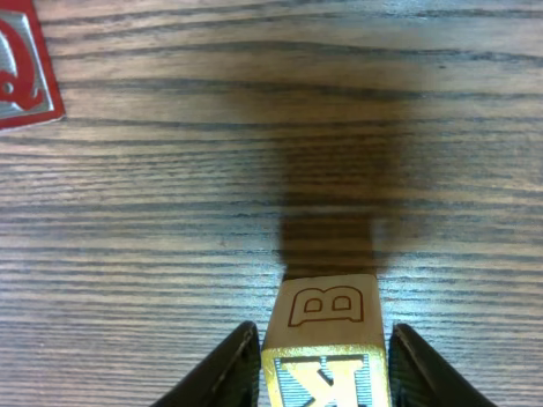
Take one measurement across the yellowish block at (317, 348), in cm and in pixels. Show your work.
True size ~ 2.9 cm
Edge pixels: (263, 353), (384, 344)
Size in the image = sqrt((384 - 263)**2 + (353 - 344)**2) = 121 px
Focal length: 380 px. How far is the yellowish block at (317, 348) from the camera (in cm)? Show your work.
Depth = focal length * true size / size in the image = 380 * 2.9 / 121 = 9.1 cm
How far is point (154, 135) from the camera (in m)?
0.102
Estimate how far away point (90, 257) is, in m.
0.118
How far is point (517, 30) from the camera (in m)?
0.087
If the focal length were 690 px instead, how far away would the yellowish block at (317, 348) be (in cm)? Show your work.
Depth = focal length * true size / size in the image = 690 * 2.9 / 121 = 16.5 cm
